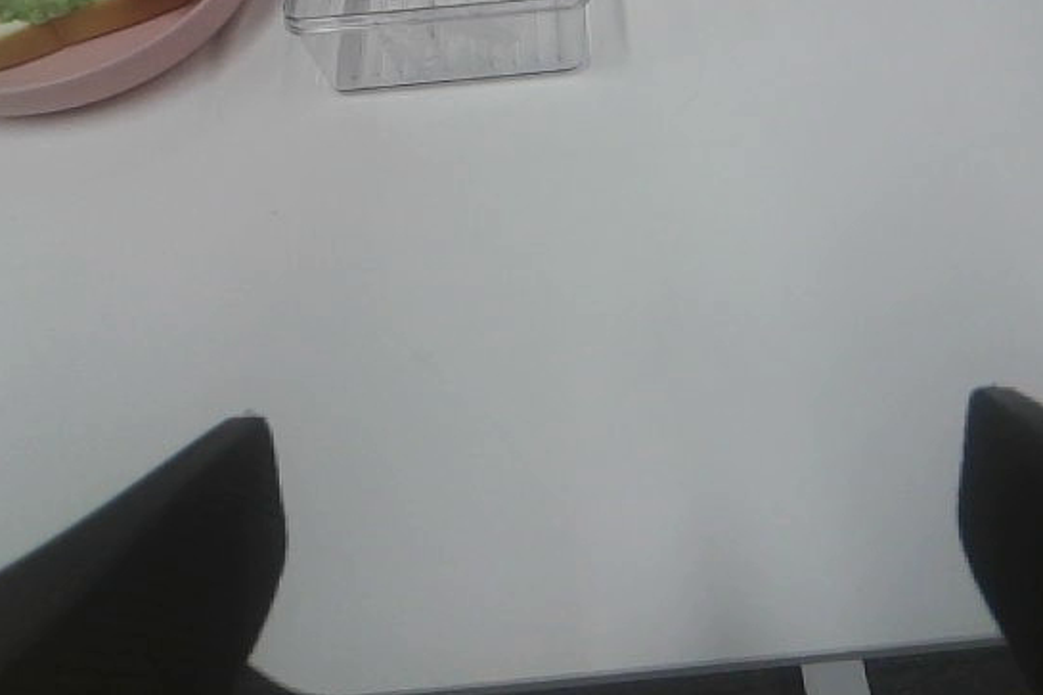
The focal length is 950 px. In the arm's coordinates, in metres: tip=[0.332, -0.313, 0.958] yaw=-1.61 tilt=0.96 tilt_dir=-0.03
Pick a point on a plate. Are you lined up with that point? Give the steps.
Plate: at (90, 71)
Going straight down, the gripper lands: below the image
Gap right in the image ≈ -0.224 m
Gap up in the image ≈ 0.256 m
Image right, in the arm's axes = (cos(yaw), sin(yaw)) = (cos(-1.61), sin(-1.61)) = (-0.039, -0.999)
Image up, in the arm's axes = (-sin(yaw), cos(yaw)) = (0.999, -0.039)
Move = gap right × image right + gap up × image up = -0.224 × (-0.039, -0.999) + 0.256 × (0.999, -0.039) = (0.264, 0.214) m
New position = tip + move = (0.332, -0.313) + (0.264, 0.214) = (0.596, -0.099) m
Distance to move = √(0.264² + 0.214²) = 0.340 m
Lined up (within 0.02 m)? 0.340 ≥ 0.02, so no
